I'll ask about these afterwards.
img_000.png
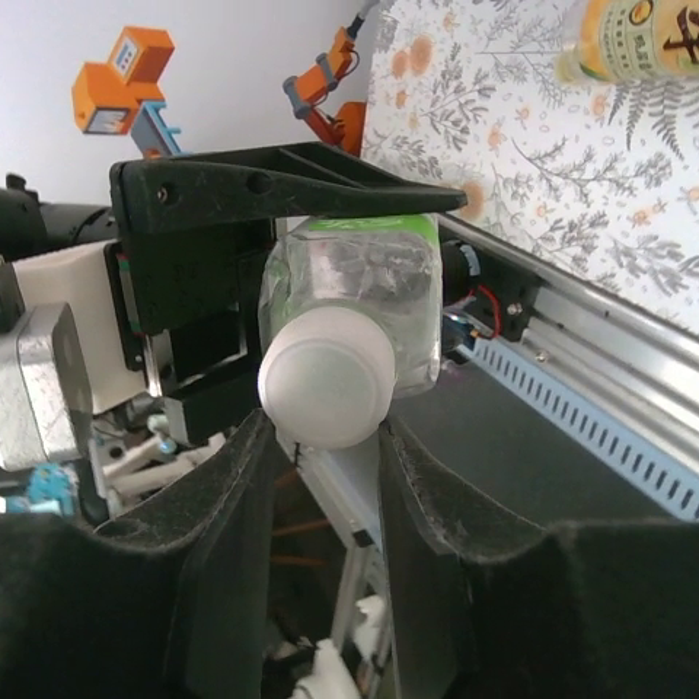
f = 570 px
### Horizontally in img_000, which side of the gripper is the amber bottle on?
Right

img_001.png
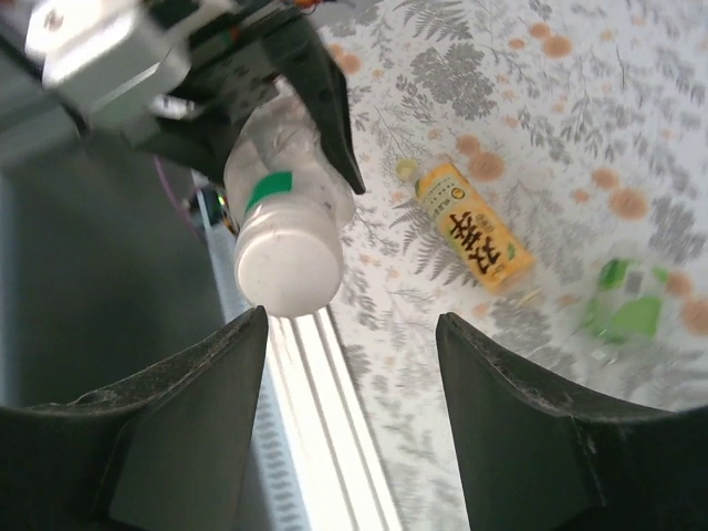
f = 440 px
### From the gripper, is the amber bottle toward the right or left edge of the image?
Right

